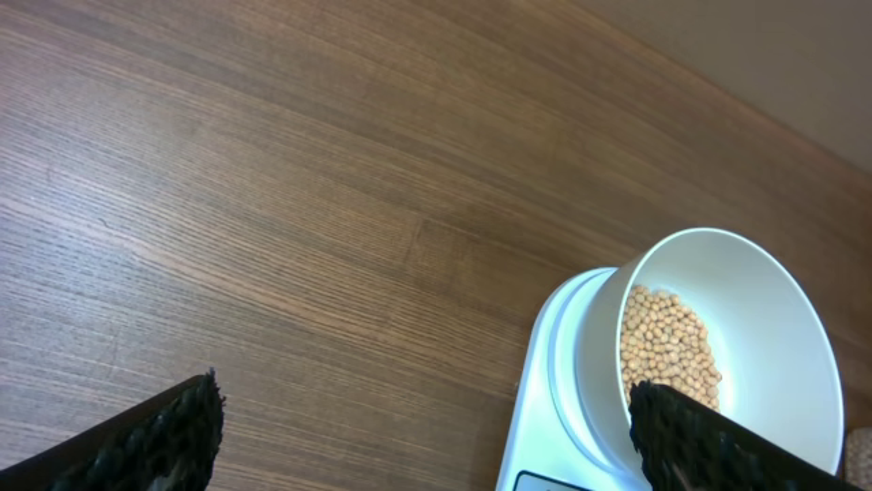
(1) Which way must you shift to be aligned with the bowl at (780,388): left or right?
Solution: Right
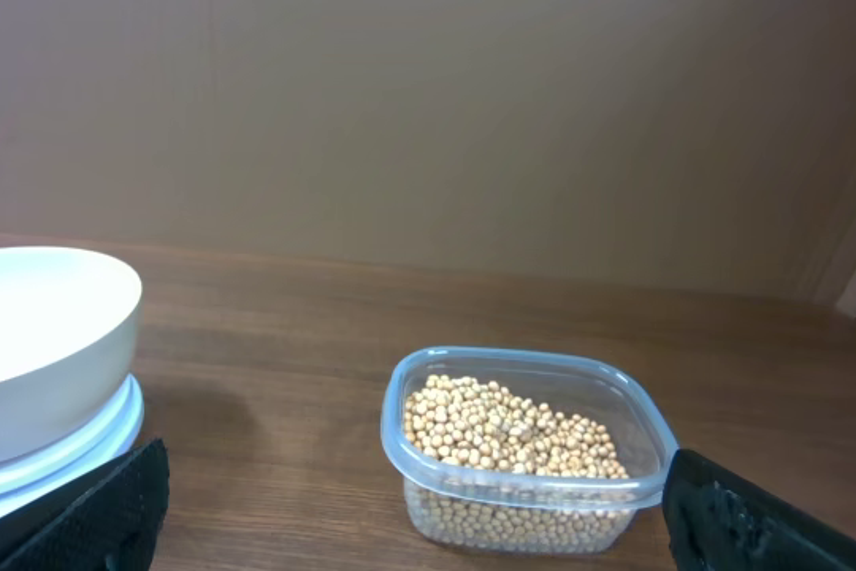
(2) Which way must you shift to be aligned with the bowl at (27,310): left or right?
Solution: Left
